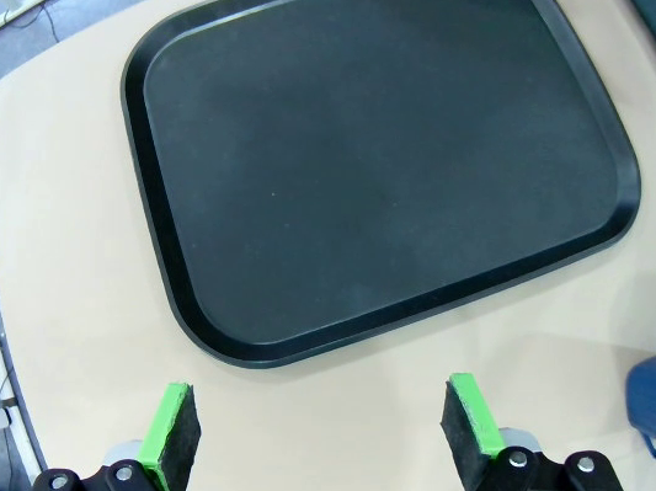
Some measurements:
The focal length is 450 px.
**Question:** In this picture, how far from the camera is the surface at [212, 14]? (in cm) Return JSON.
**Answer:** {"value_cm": 29.9}

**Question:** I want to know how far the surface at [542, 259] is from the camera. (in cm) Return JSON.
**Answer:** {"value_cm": 27.4}

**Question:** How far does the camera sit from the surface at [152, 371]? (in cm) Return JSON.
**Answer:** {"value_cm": 27.4}

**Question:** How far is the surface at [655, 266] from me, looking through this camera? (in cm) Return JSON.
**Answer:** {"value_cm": 27.9}

